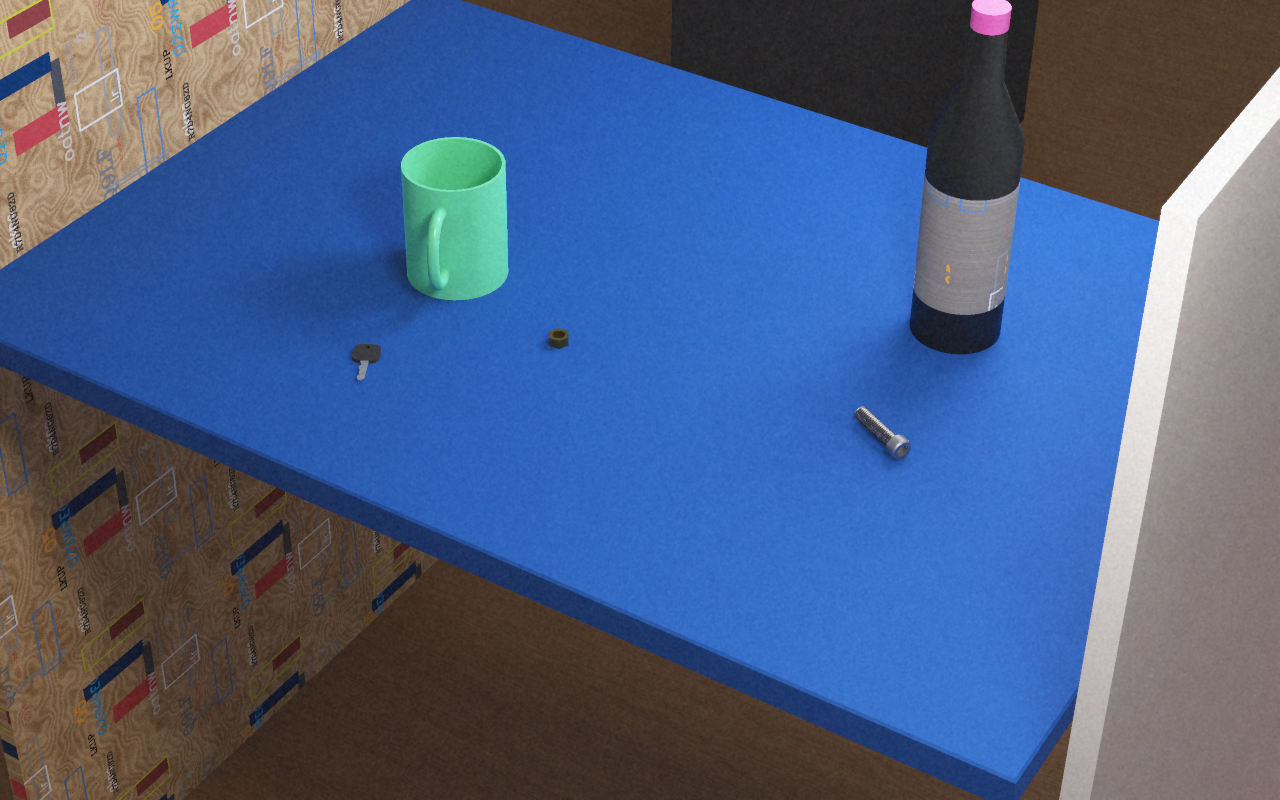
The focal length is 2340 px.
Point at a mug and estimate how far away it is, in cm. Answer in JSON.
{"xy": [455, 222], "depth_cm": 194.3}
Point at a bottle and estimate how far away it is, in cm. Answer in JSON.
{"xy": [969, 198], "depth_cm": 184.6}
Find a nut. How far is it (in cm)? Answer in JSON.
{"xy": [558, 338], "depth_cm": 193.4}
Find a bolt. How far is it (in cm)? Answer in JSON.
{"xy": [884, 434], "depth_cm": 182.9}
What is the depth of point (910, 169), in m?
2.168
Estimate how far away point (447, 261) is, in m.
1.967
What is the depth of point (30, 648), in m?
2.235
